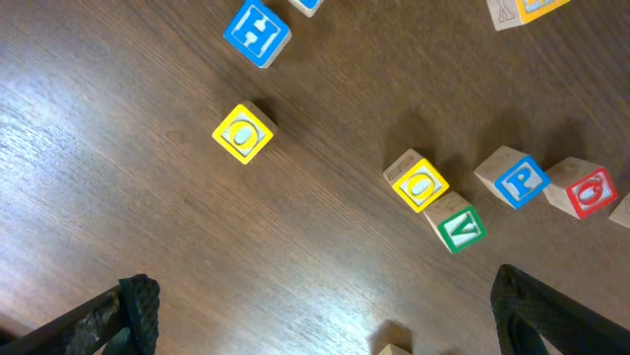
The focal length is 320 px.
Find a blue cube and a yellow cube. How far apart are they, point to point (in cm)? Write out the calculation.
Blue cube: pixel (257, 33), depth ≈ 19.4 cm
Yellow cube: pixel (246, 131), depth ≈ 21.2 cm
Offset across the image ≈ 5.8 cm
Depth offset = 21.2 - 19.4 = 1.8 cm
Distance = √(offset across the image² + depth offset²) = √(5.8² + 1.8²) = 6.1 cm
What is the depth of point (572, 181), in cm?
22.8
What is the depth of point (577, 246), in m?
0.275
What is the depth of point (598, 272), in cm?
28.3
